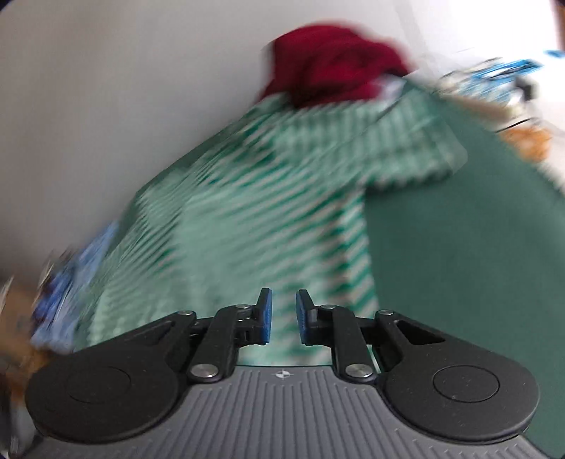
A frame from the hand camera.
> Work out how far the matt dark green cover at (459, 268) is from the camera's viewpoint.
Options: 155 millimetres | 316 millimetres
155 millimetres
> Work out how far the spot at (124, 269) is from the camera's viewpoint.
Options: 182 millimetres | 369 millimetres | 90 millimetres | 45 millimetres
369 millimetres
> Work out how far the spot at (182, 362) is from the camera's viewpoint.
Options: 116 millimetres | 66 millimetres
66 millimetres
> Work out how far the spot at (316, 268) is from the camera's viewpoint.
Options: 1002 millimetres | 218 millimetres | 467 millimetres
218 millimetres
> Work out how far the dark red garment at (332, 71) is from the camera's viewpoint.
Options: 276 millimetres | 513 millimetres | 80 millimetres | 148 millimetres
276 millimetres
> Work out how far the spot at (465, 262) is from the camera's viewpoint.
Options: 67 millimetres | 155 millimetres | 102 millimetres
155 millimetres
